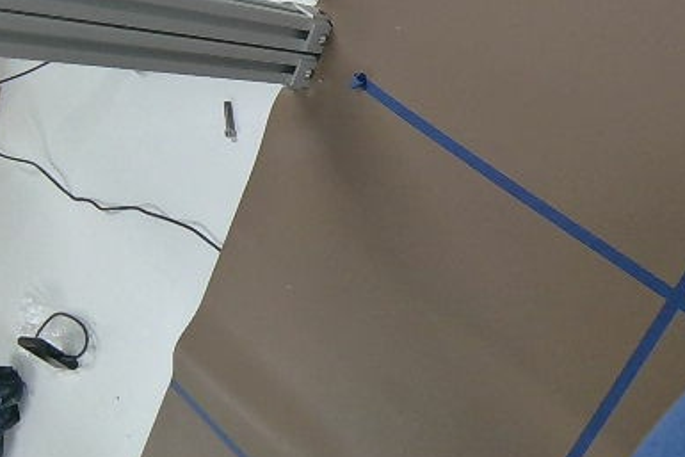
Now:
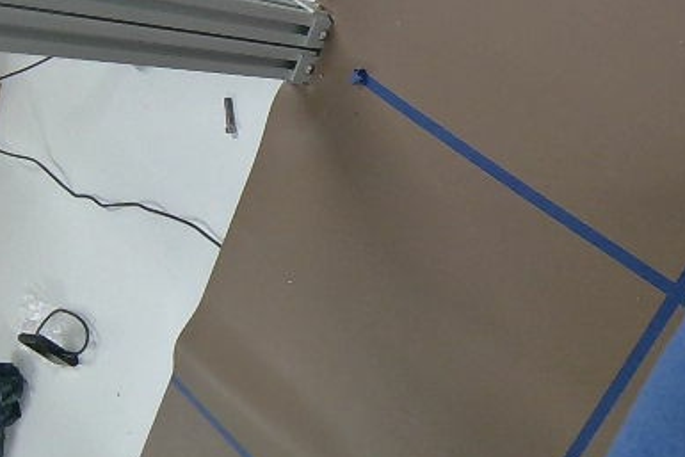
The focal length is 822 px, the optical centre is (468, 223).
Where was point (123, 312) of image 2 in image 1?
[123, 315]
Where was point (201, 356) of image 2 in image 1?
[201, 359]
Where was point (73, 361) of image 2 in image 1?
[73, 365]
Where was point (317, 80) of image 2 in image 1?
[317, 85]
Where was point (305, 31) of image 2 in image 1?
[304, 35]
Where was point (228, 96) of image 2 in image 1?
[228, 100]
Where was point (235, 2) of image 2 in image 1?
[232, 6]
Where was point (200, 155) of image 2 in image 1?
[199, 159]
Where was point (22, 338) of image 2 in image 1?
[21, 342]
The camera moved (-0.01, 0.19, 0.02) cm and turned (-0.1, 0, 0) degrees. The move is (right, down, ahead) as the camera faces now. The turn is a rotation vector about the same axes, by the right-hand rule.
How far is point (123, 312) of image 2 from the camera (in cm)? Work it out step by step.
In image 1: (123, 315)
Lens distortion: small
Without the rotation = (123, 315) rotated by (0.1, 0, 0) degrees = (123, 314)
Parallax in y = 314 - 312 = 2 px, too small to triangulate
Depth by eye ≈ 108.7 cm
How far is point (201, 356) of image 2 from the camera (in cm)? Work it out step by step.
In image 1: (201, 359)
Lens distortion: small
Without the rotation = (201, 359) rotated by (0.1, 0, 0) degrees = (201, 358)
Parallax in y = 358 - 356 = 2 px, too small to triangulate
Depth by eye ≈ 84.9 cm
